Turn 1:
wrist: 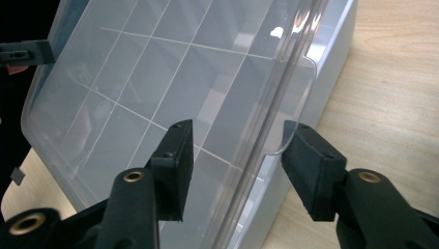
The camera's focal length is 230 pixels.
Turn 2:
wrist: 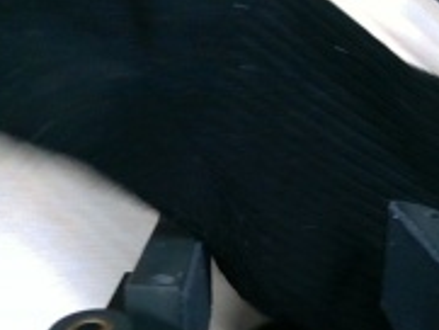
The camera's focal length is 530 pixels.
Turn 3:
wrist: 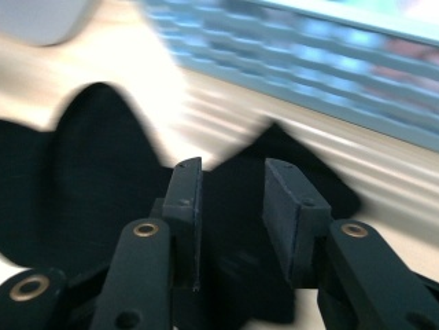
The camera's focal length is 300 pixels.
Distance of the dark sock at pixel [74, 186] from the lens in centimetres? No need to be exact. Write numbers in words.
eighteen centimetres

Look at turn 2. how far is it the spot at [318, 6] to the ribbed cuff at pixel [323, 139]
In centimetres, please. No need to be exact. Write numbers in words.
three centimetres

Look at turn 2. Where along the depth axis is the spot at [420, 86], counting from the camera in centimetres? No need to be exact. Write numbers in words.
eleven centimetres

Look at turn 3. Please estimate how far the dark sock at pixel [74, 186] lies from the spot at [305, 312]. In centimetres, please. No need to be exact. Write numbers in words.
fifteen centimetres

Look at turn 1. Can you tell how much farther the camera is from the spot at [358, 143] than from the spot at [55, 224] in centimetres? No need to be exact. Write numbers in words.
eleven centimetres

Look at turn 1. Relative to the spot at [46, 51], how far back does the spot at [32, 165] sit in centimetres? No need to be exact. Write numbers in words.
fifteen centimetres

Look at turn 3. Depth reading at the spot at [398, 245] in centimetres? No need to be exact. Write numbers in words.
fifteen centimetres

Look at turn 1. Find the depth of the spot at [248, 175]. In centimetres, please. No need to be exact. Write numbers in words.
ten centimetres

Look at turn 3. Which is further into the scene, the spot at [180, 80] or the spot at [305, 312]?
the spot at [180, 80]

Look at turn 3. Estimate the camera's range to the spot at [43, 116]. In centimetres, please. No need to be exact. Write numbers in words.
twenty centimetres

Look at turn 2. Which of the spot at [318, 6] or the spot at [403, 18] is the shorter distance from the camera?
the spot at [318, 6]

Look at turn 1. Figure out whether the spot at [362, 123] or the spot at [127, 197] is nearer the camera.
the spot at [127, 197]

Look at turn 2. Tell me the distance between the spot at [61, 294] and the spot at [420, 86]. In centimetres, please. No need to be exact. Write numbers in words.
nine centimetres

